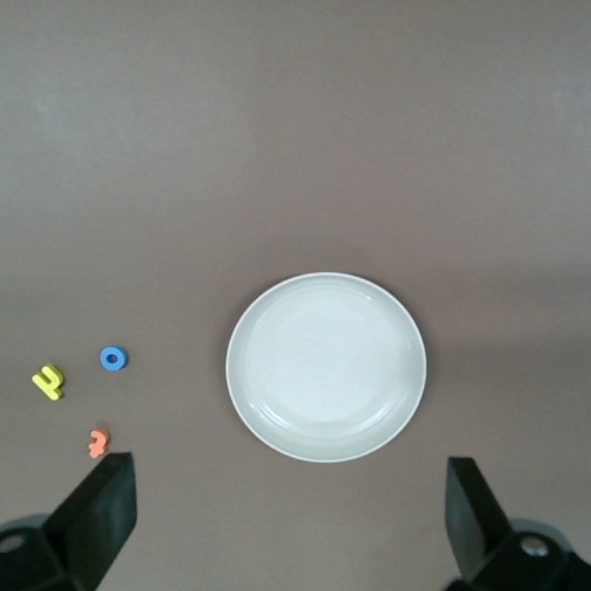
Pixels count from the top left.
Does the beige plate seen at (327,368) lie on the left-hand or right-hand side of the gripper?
right
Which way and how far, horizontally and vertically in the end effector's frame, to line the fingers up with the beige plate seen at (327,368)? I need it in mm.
12 to the right / 79 down
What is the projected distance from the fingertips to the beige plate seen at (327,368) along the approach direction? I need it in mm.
373
